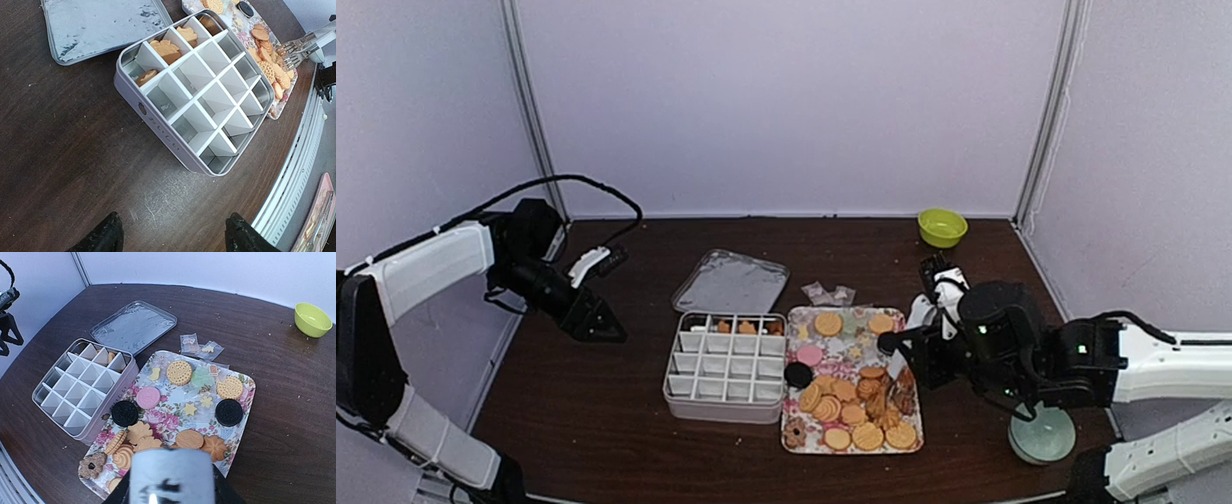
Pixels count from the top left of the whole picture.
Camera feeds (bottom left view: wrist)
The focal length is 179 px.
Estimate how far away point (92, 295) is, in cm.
63.5
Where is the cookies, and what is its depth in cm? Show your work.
Pixel: (189, 438)
Edge pixels: (175, 439), (203, 439)
Size in pixels = 203 - 175 = 28 px
Physical size ~ 4.2 cm
Depth = focal length * physical size / size in pixels = 179 * 4.2 / 28 = 26.9 cm
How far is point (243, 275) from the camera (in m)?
0.455
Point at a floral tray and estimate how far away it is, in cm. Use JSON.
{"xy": [250, 389], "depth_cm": 28.9}
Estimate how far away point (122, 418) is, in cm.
28.8
